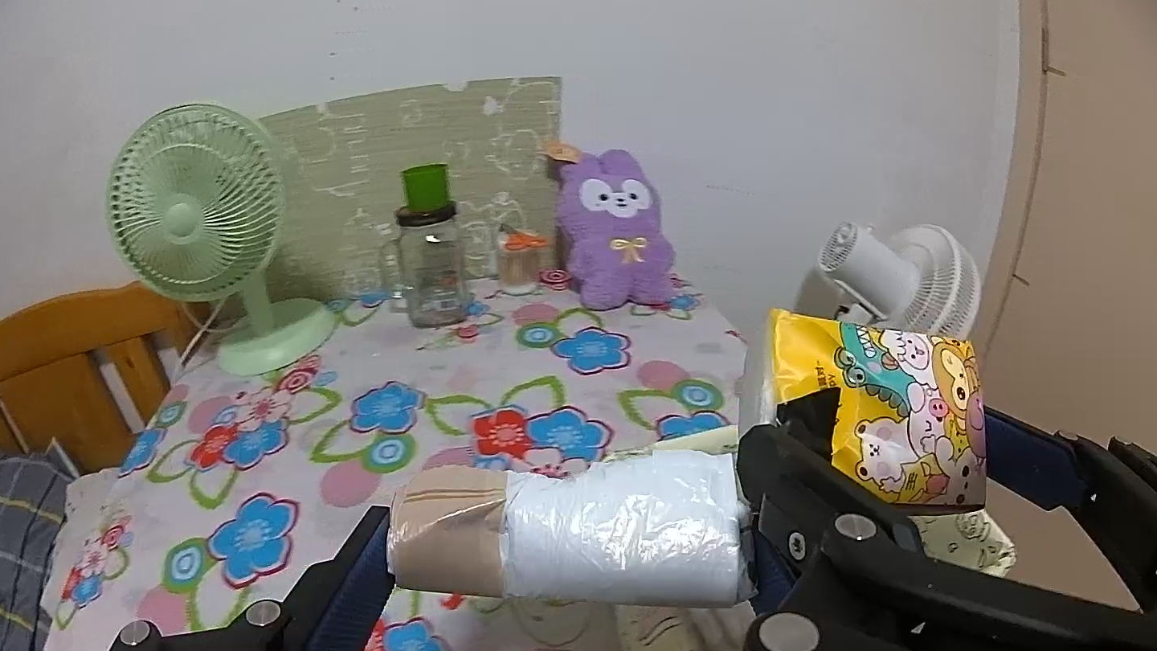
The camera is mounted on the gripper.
The side of the image the green fan must move toward to reach the purple plush is the right.
Pushing the green fan to the purple plush moves it, in depth from the camera, farther
